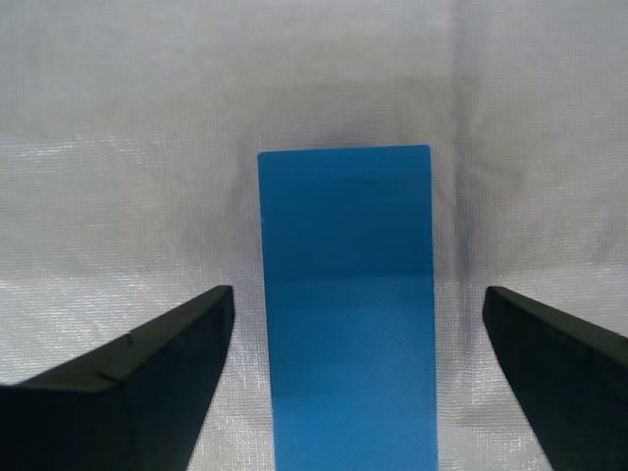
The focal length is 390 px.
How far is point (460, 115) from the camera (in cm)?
11.8
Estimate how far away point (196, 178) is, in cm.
12.1
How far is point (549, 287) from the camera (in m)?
0.121
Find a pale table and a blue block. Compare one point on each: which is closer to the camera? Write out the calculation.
Pale table: at (118, 147), depth ≈ 12.2 cm
Blue block: at (347, 304), depth ≈ 8.9 cm
Comparison: 8.9 < 12.2
Closer to the camera: blue block
